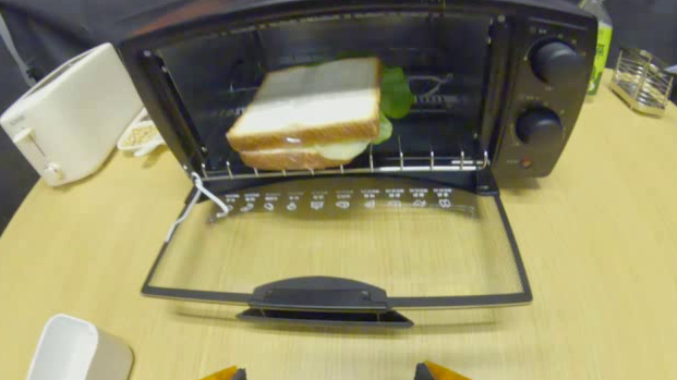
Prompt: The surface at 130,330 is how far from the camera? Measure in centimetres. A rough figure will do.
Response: Approximately 22 centimeters.

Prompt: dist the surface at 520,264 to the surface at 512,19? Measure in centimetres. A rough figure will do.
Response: It comes to 18 centimeters.

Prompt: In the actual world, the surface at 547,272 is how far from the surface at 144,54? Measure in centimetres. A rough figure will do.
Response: About 36 centimeters, straight-line.

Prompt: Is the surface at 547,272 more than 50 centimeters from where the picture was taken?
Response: no

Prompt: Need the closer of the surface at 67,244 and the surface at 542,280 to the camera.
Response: The surface at 542,280, I think.

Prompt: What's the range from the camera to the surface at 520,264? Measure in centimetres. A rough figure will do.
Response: Its depth is about 20 centimeters.

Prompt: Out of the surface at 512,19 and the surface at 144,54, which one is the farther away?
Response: the surface at 144,54

